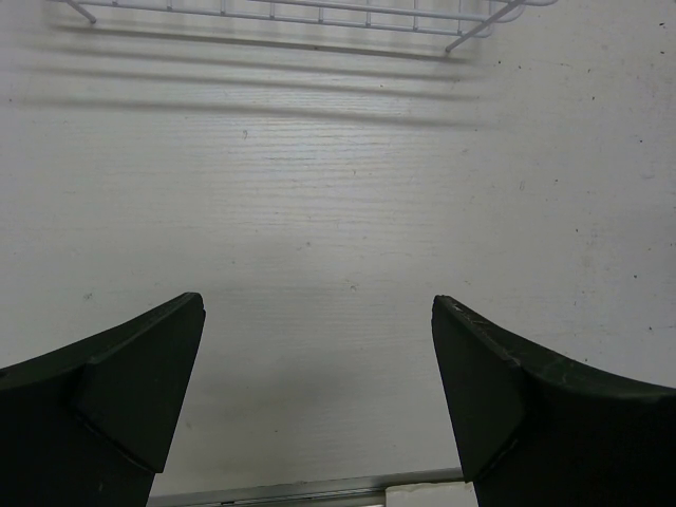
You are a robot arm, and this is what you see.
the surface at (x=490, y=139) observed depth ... 291 millimeters
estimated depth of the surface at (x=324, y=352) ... 280 millimeters
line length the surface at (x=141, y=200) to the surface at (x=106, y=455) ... 204 millimeters
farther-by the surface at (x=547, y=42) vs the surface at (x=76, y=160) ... 39 millimeters
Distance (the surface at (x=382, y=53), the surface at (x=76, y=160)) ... 210 millimeters
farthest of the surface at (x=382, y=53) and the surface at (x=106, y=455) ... the surface at (x=382, y=53)
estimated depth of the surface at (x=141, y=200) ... 262 millimeters
